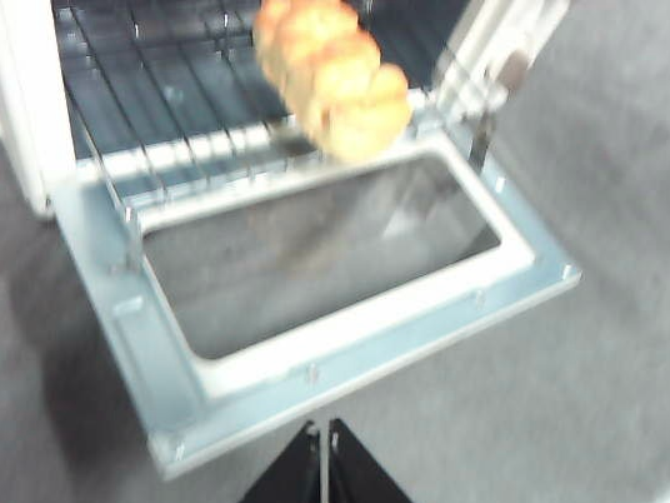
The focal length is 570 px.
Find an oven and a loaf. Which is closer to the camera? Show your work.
Oven: at (261, 274), depth ~ 36.6 cm
Loaf: at (348, 99), depth ~ 29.8 cm
Compare the depths: 29.8 < 36.6
Closer to the camera: loaf
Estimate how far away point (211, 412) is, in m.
0.27
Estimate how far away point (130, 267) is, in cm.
29.9
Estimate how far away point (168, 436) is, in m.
0.26
